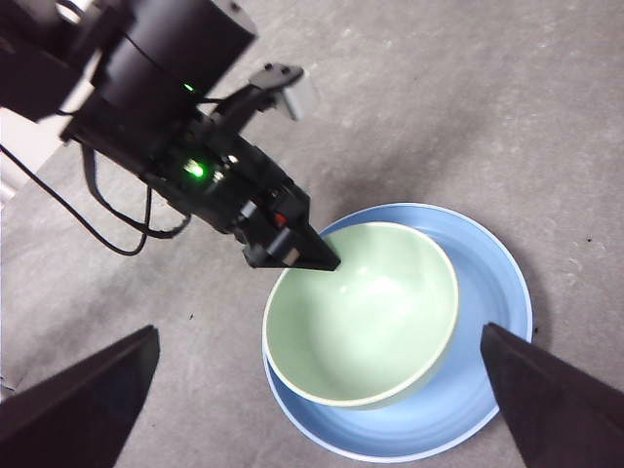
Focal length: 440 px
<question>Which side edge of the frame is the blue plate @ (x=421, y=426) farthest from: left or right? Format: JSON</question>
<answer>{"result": "left"}</answer>
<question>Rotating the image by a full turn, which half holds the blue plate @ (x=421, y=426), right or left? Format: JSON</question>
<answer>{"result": "right"}</answer>
